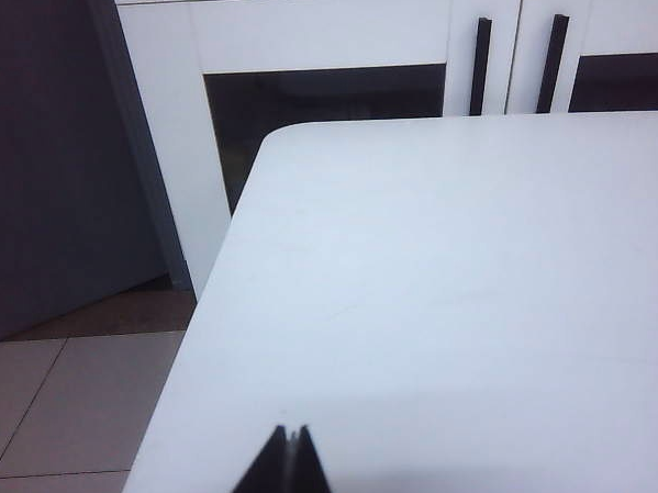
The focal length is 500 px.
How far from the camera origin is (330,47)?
20.18 inches

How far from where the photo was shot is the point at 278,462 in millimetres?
86

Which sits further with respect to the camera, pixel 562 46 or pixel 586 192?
pixel 562 46

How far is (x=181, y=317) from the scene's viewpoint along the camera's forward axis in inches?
58.57

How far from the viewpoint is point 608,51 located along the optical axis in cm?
51.5

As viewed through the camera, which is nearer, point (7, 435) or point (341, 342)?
point (341, 342)

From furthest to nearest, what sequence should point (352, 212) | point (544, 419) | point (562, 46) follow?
1. point (562, 46)
2. point (352, 212)
3. point (544, 419)

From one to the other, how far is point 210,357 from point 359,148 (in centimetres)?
26.5

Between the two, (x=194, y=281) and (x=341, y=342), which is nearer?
(x=341, y=342)

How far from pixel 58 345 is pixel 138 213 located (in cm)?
42.7

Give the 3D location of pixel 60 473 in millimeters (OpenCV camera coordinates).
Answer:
(-578, 491, 1095)

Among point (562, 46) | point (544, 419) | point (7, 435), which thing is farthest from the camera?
point (7, 435)

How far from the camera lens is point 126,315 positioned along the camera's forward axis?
1.51 meters

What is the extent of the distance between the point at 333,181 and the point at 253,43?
0.678ft

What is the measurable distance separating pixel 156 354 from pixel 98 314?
0.29m

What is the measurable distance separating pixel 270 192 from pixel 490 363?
0.22m

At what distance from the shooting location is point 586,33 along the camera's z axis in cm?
50.4

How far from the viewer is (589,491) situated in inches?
7.22

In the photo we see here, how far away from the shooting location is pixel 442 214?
0.35 metres

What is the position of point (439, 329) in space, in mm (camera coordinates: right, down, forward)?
(57, 43, 256)

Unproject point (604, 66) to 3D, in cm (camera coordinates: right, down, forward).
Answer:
(29.2, -19.1, 52.3)

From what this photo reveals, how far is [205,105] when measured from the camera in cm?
54.8

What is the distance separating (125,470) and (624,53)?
1167mm
